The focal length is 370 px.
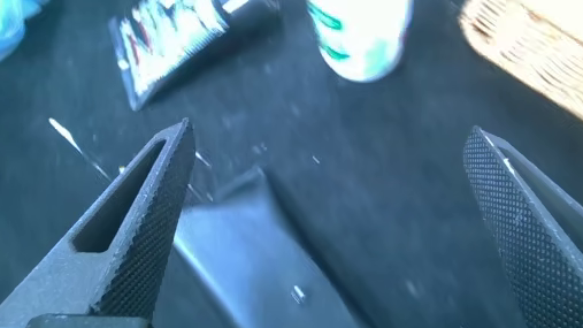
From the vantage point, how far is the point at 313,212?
24.2 cm

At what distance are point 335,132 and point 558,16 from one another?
0.132m

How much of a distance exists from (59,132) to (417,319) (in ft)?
0.944

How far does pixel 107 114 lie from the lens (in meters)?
0.283

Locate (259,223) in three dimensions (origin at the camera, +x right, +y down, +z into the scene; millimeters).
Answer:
(-19, 36, 227)

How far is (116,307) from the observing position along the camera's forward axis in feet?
0.256

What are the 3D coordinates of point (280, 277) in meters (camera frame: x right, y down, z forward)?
(-0.006, 0.065, 0.214)

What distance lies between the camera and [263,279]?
21.6 cm

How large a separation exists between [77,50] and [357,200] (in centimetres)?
24.7

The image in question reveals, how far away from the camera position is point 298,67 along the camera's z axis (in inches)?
10.12

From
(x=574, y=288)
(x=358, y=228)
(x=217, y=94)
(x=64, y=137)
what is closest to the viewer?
(x=574, y=288)

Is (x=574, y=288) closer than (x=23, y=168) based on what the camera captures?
Yes

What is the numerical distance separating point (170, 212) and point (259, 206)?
0.128 metres

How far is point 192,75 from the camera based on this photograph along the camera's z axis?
27.4 centimetres

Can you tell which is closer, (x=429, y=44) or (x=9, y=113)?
(x=429, y=44)

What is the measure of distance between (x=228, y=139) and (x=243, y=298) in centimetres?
10.5

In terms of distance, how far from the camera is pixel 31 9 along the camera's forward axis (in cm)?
29.2

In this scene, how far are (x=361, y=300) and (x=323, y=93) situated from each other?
0.135 meters

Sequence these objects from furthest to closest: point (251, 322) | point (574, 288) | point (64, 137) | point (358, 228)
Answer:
point (64, 137) > point (358, 228) > point (251, 322) > point (574, 288)

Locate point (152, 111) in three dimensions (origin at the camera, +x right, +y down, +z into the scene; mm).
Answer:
(-102, -39, 276)

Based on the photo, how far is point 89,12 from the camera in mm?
299

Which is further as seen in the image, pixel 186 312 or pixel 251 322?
pixel 186 312

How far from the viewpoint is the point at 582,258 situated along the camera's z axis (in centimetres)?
7.6
